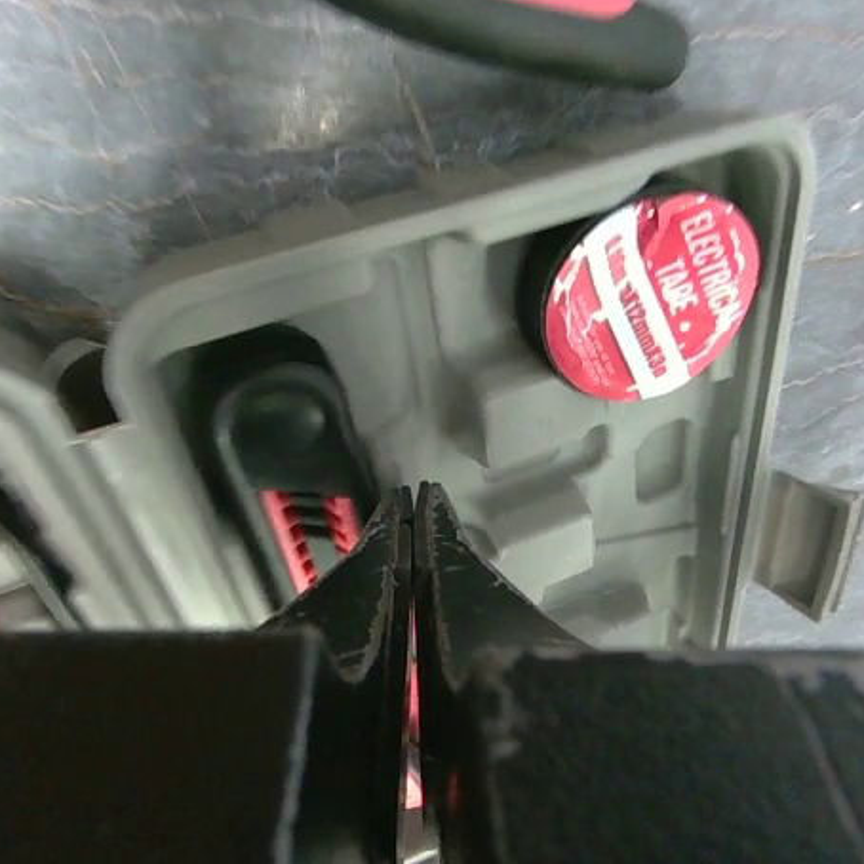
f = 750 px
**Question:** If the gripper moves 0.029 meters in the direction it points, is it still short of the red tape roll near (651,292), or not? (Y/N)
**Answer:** N.

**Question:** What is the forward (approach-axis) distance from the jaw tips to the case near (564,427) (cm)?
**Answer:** Around 1.3 centimeters to go.

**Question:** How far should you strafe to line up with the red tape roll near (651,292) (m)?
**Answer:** Approximately 0.042 meters right.

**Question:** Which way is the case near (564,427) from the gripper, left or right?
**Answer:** Right, I think.

